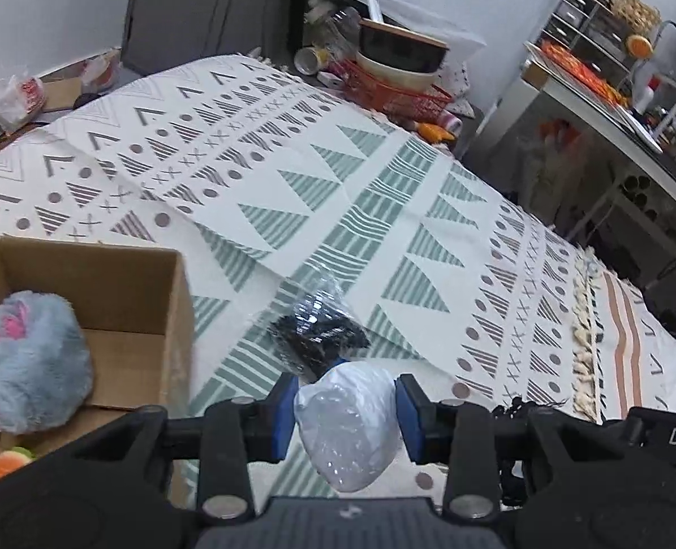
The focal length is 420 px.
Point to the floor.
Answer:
(129, 77)

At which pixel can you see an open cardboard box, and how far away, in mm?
[126, 302], 280 mm

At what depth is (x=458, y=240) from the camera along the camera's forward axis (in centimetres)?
50.9

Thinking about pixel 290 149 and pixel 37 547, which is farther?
pixel 290 149

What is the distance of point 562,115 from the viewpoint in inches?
33.35

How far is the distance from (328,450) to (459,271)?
1.248 feet

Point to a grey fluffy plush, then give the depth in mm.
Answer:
(34, 361), 205 mm

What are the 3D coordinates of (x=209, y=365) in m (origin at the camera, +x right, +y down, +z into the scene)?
(-0.101, 0.070, 0.312)

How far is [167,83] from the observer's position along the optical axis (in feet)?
1.79

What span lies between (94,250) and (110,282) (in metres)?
0.03

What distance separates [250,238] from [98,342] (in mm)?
185

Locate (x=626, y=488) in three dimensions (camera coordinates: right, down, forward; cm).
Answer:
(5.0, 3.7, 5.3)

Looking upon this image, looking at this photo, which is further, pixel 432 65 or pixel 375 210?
pixel 432 65

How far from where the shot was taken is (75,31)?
1087 millimetres

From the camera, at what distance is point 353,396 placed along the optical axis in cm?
12.6

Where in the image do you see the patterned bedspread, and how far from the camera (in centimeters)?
(353, 178), 53.4 centimeters

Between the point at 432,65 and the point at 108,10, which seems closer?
the point at 432,65

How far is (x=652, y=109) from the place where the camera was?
69.1 cm

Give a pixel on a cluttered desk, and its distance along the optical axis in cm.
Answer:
(664,132), 64.7 cm

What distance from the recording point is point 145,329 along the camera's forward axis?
0.30 metres

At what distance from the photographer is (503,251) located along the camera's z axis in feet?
1.78

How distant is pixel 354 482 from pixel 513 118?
691 millimetres
